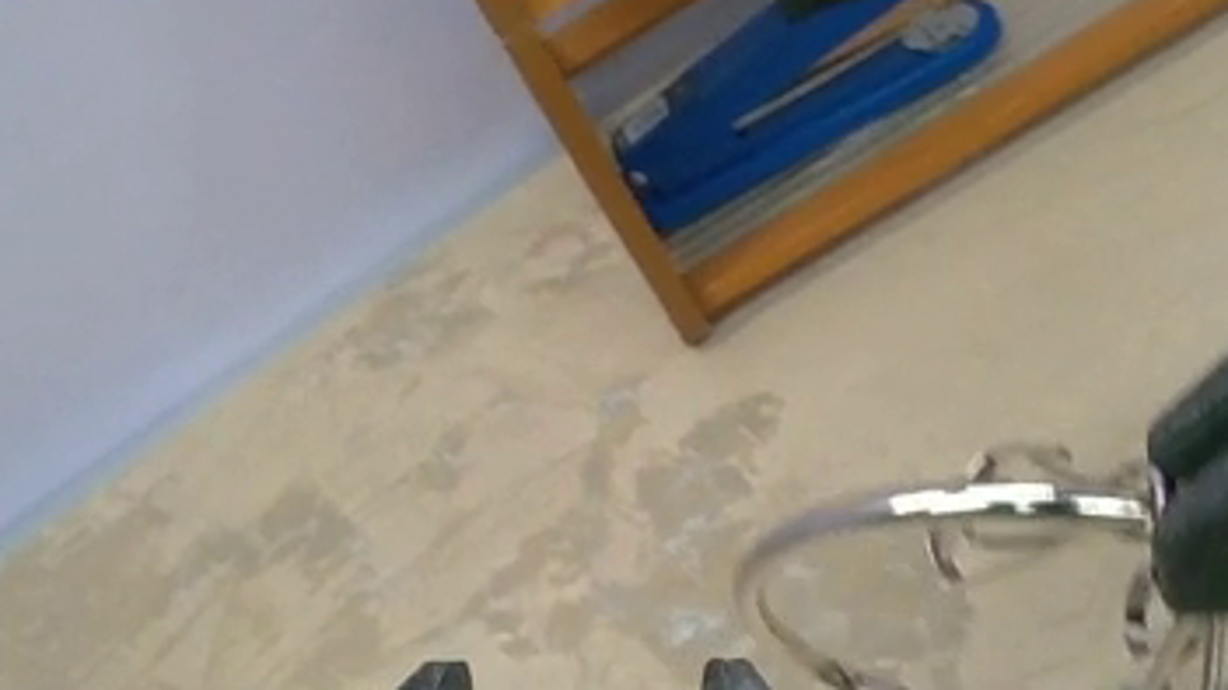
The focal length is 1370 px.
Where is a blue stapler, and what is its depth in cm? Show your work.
Location: (795, 82)
Edges: (762, 12), (840, 137)
Apparent size = √((840 - 762)² + (137 - 12)²) = 147 px
Real size ≈ 5.4 cm
Depth = focal length × real size / apparent size = 1370 × 5.4 / 147 = 50.3 cm
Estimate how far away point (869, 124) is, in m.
0.516
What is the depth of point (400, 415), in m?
0.543
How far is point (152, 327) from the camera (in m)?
0.602
